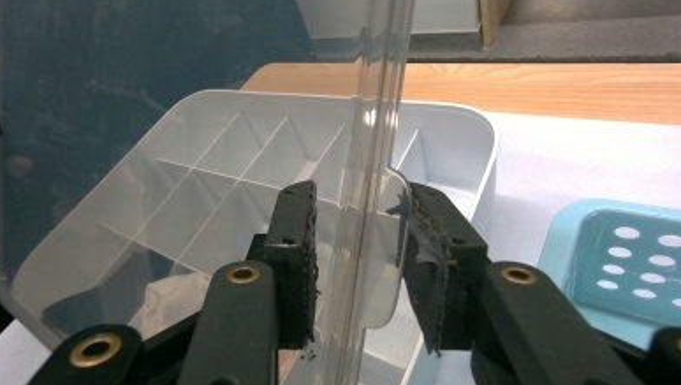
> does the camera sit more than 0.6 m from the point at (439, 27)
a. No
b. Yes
b
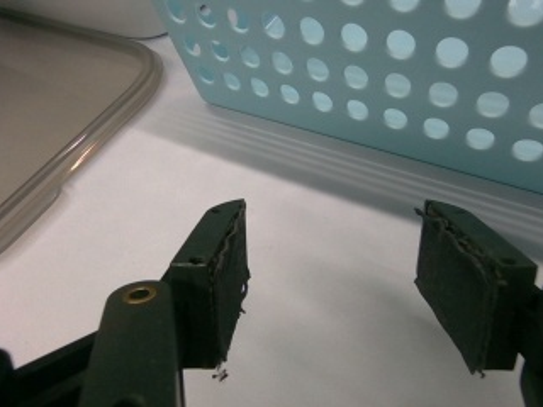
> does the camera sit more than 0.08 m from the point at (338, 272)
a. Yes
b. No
a
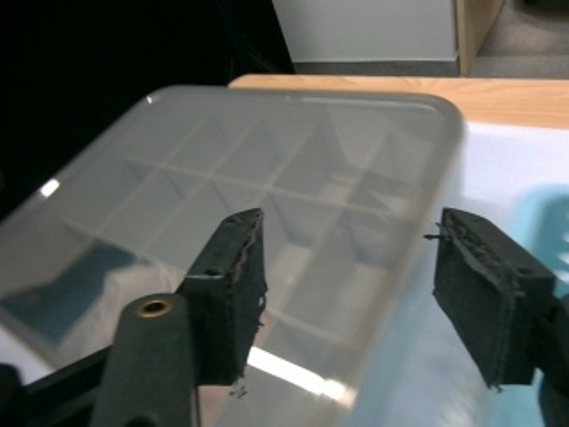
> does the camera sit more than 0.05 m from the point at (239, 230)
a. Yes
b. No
a
